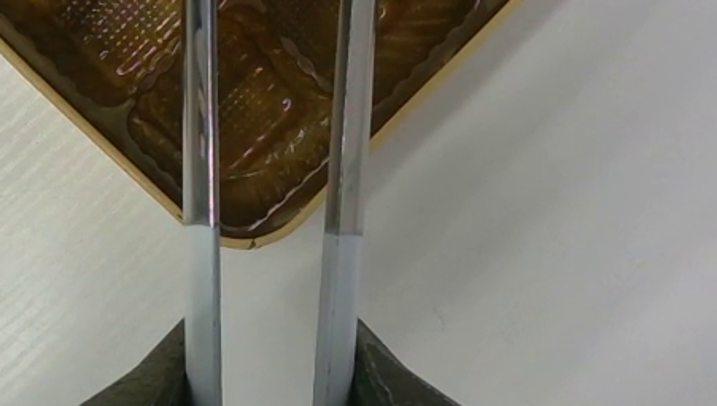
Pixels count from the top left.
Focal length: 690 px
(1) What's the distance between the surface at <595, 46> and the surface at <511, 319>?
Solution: 9.6 centimetres
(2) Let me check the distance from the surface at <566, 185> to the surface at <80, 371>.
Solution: 17.4 centimetres
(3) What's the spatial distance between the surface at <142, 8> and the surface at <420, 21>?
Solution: 7.1 centimetres
